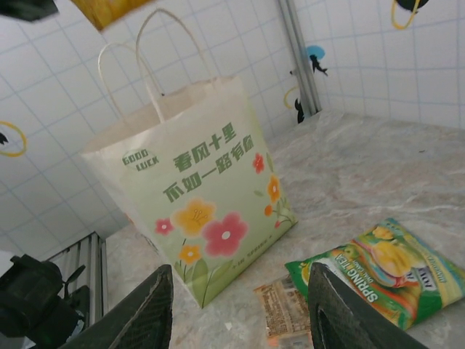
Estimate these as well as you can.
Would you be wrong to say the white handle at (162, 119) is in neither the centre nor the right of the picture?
no
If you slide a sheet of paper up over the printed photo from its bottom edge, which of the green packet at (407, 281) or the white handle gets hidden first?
the green packet
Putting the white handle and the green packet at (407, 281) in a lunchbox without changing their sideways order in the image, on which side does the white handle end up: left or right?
left
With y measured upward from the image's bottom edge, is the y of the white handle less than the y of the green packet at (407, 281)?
no
